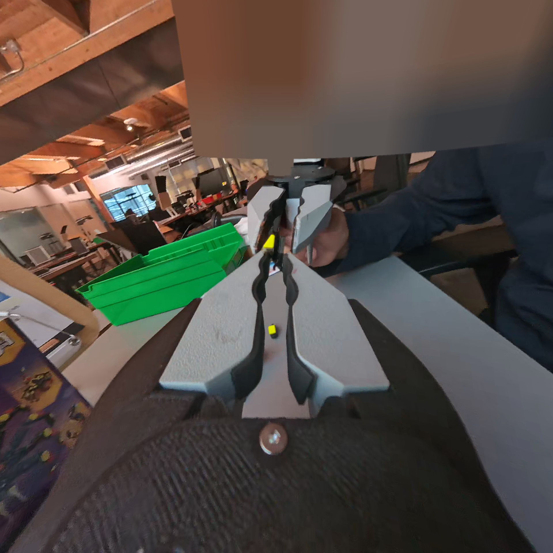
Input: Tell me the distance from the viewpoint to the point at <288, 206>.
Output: Roughly 10.0 in
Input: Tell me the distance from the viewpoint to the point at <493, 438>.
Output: Roughly 5.3 in
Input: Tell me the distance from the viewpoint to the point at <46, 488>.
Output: Roughly 7.1 in
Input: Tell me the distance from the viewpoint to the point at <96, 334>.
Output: Roughly 13.2 in
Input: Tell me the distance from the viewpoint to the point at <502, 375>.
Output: Roughly 6.4 in
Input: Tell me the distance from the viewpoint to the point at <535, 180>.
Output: Roughly 8.3 in
